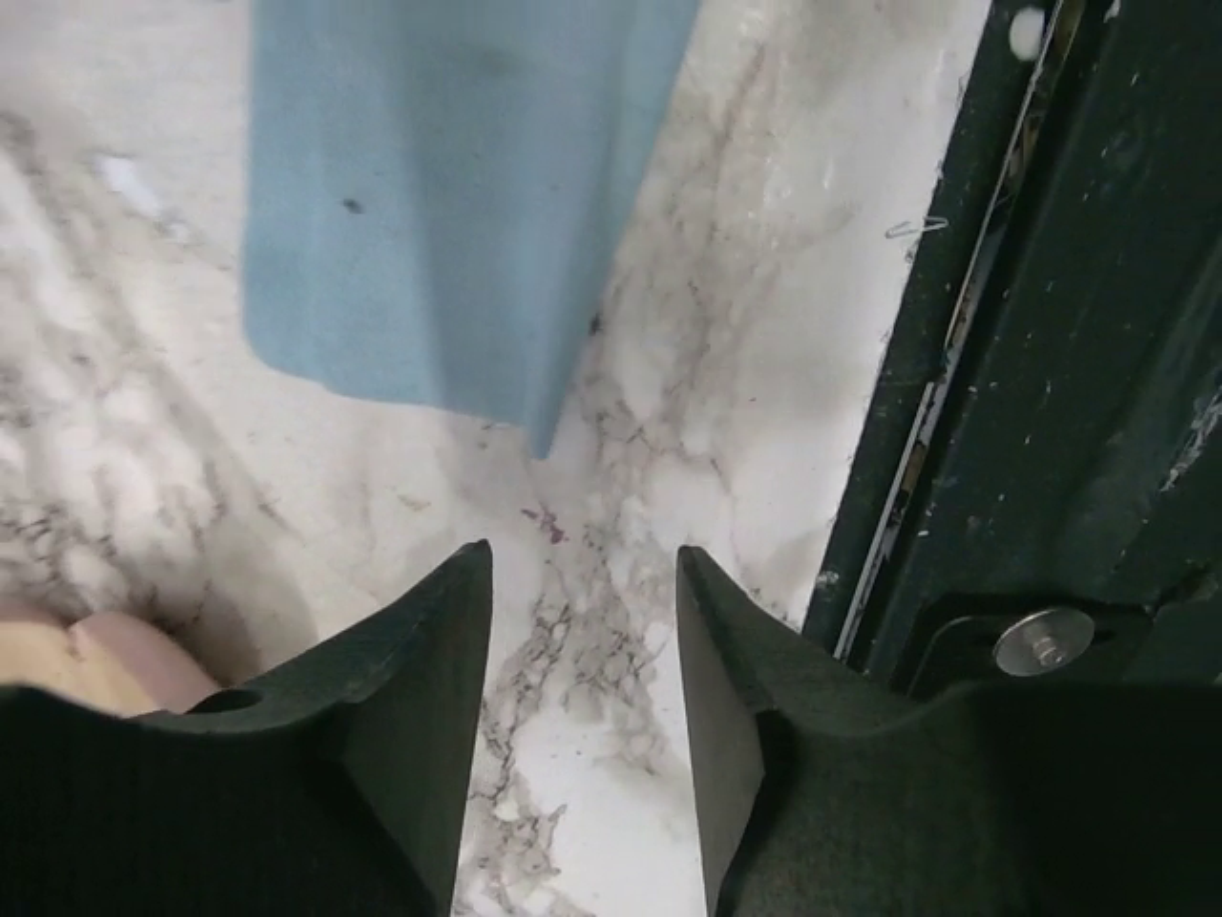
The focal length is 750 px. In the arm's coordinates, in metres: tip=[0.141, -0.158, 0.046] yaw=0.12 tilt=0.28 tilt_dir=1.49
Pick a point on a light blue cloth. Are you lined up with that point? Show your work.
Light blue cloth: pixel (451, 148)
Spot straight below the gripper: (580, 457)
Error right in the image ≈ -0.021 m
Error up in the image ≈ 0.071 m
Image right, in the arm's axes = (cos(yaw), sin(yaw)) = (cos(0.12), sin(0.12)) = (0.993, 0.120)
Image up, in the arm's axes = (-sin(yaw), cos(yaw)) = (-0.120, 0.993)
Move = error right × image right + error up × image up = -0.021 × (0.993, 0.120) + 0.071 × (-0.120, 0.993) = (-0.029, 0.068) m
Goal = tip + move = (0.141, -0.158) + (-0.029, 0.068) = (0.112, -0.090) m
Length of the move = √((-0.029)² + 0.068²) = 0.074 m
Lined up (within 0.02 m)? 0.074 ≥ 0.02, so no
